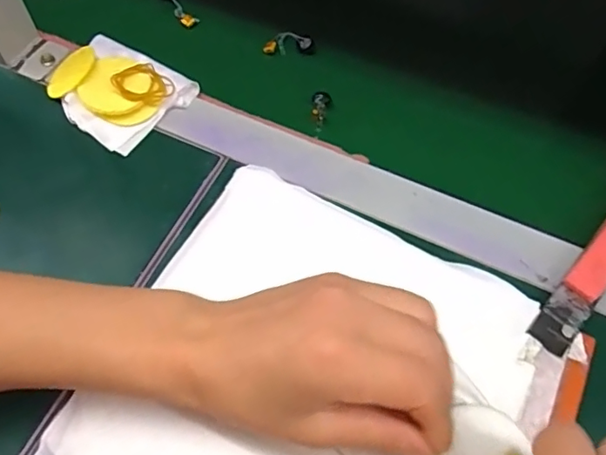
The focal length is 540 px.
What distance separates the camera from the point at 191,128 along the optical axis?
0.418m

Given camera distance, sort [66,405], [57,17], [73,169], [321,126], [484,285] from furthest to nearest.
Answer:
[57,17]
[321,126]
[73,169]
[484,285]
[66,405]

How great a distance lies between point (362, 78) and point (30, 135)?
26.9 centimetres

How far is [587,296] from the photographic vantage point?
0.335m

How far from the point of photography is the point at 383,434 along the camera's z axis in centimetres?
25.0

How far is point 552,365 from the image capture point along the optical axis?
12.65 inches

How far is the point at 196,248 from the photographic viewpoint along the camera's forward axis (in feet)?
1.167

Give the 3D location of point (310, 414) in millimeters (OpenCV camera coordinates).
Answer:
(3, 80, 239)

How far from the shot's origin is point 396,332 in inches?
9.44

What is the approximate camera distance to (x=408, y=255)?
14.26 inches

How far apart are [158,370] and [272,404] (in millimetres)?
57

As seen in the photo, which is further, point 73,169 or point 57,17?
point 57,17

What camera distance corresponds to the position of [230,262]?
35.6cm

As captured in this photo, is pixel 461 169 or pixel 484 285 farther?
pixel 461 169

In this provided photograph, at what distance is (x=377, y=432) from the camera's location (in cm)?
25.0

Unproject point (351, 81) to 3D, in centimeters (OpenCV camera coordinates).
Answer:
(4.1, -12.4, 44.9)

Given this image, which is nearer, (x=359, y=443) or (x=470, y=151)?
(x=359, y=443)

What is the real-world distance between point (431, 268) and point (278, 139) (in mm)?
150

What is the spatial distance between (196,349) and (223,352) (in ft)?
0.048

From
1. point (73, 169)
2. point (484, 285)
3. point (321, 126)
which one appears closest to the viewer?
point (484, 285)

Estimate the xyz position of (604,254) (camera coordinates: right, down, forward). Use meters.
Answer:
(0.191, 0.016, 0.346)

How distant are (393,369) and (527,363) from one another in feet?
0.436

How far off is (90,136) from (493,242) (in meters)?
0.304
